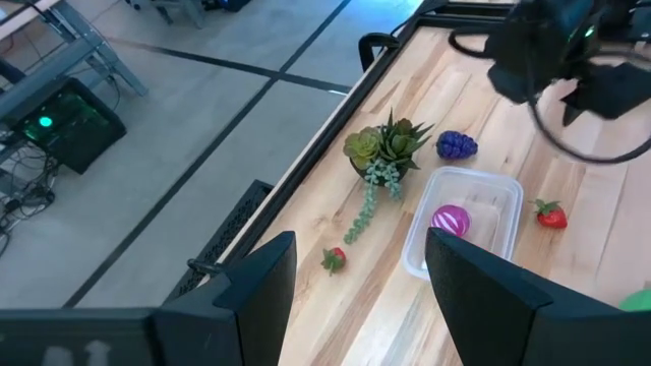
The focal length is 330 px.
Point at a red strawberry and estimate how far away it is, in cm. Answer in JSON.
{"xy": [333, 263], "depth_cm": 47.8}
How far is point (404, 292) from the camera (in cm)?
45.1
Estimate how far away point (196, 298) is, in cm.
6.3
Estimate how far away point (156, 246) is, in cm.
171.1
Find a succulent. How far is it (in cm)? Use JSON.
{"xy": [362, 142], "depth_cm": 51.7}
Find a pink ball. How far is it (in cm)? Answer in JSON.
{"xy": [451, 219], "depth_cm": 43.8}
